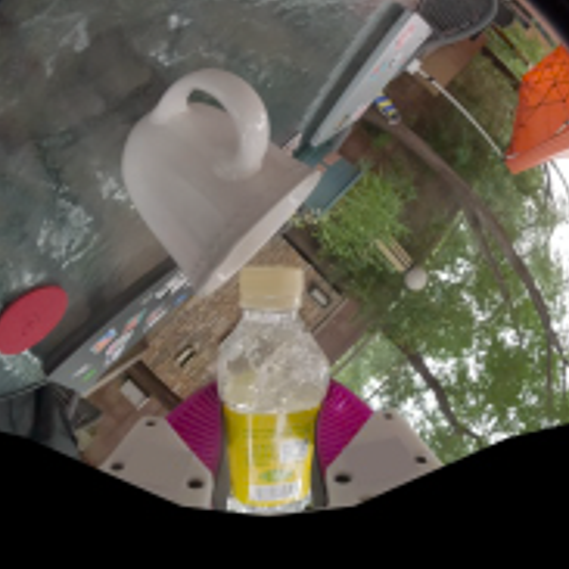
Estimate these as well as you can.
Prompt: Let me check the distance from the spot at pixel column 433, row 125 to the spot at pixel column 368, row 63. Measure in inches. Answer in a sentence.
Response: Between the spot at pixel column 433, row 125 and the spot at pixel column 368, row 63, the distance is 135.9 in.

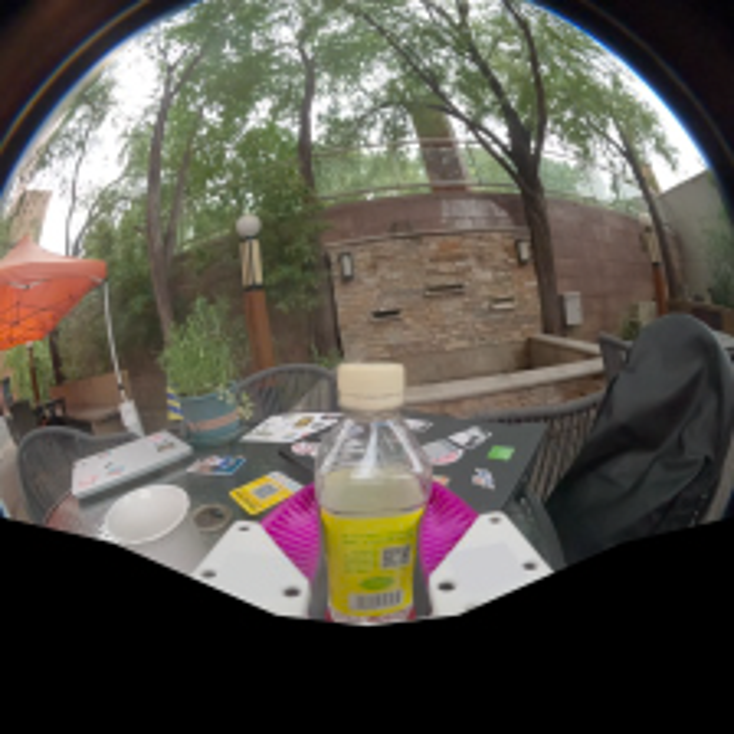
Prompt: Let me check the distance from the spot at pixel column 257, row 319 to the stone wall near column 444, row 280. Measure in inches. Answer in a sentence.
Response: Between the spot at pixel column 257, row 319 and the stone wall near column 444, row 280, the distance is 76.5 in.

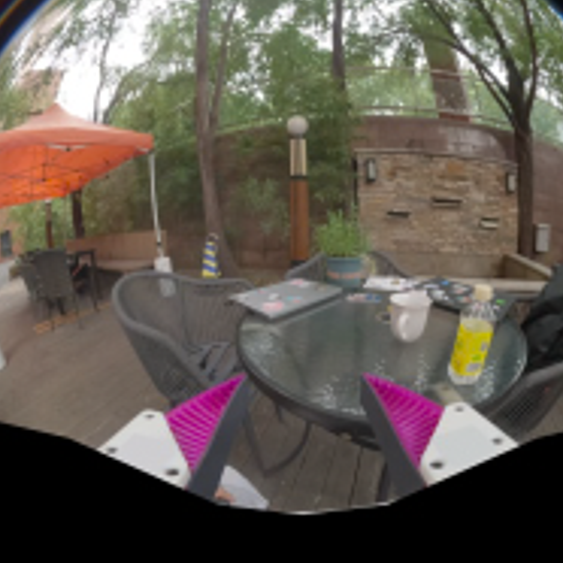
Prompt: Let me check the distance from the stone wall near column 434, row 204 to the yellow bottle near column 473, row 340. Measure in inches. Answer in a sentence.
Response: Between the stone wall near column 434, row 204 and the yellow bottle near column 473, row 340, the distance is 125.8 in.

